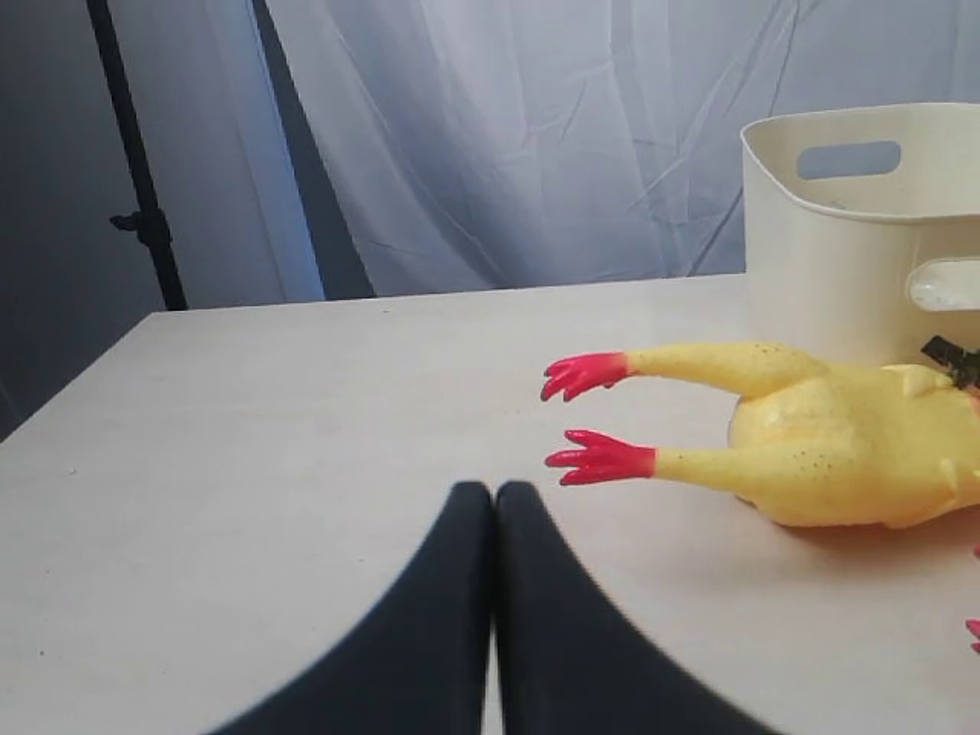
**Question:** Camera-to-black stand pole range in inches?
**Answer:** 32.0 inches

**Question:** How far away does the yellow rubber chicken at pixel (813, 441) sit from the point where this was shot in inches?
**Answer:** 13.6 inches

